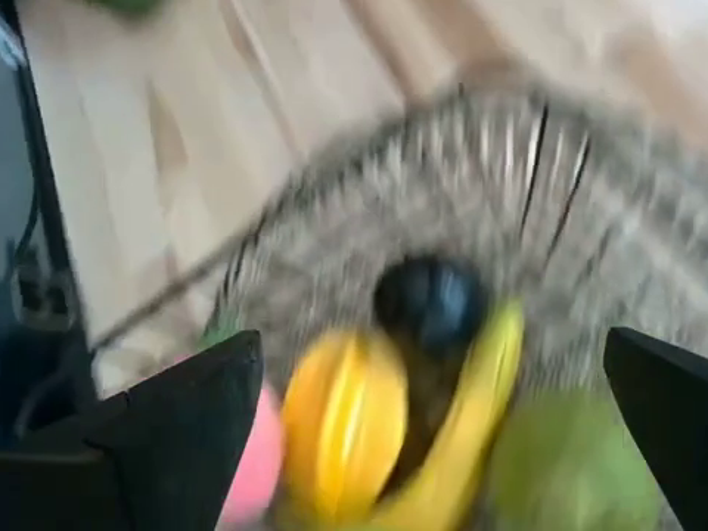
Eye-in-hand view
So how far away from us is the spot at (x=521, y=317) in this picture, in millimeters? Its depth is about 288 mm.
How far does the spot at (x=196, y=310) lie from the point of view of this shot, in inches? That's 15 in.
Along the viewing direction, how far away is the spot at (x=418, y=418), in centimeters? Maybe 29 cm.
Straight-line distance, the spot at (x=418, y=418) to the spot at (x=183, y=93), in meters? 0.35 m or so.
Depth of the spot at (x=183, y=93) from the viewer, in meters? Roughly 0.45 m from the viewpoint.
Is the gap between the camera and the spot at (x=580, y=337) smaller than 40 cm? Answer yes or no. Yes
